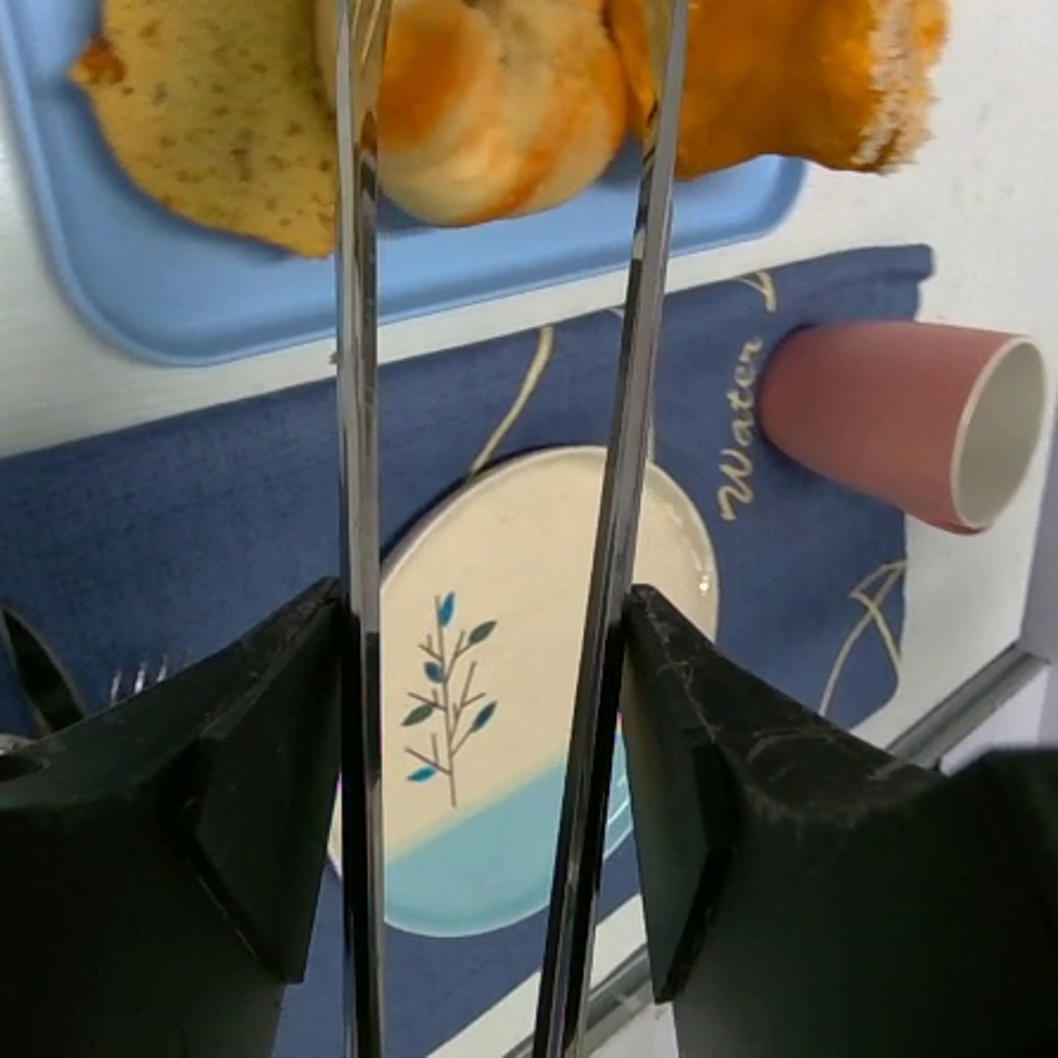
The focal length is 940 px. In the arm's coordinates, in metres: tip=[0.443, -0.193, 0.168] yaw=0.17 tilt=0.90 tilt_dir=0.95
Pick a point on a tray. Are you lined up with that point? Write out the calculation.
Tray: pixel (181, 292)
Going straight down, the gripper lands at: (151, 442)
Gap right in the picture ≈ 0.013 m
Gap up in the picture ≈ 0.039 m
Picture right, in the arm's axes = (cos(yaw), sin(yaw)) = (cos(0.17), sin(0.17)) = (0.986, 0.169)
Picture up, in the arm's axes = (-sin(yaw), cos(yaw)) = (-0.169, 0.986)
Move = gap right × picture right + gap up × picture up = 0.013 × (0.986, 0.169) + 0.039 × (-0.169, 0.986) = (0.006, 0.041) m
New position = tip + move = (0.443, -0.193) + (0.006, 0.041) = (0.449, -0.152) m
Distance to move = √(0.006² + 0.041²) = 0.041 m
Lined up (within 0.02 m)? 0.041 ≥ 0.02, so no
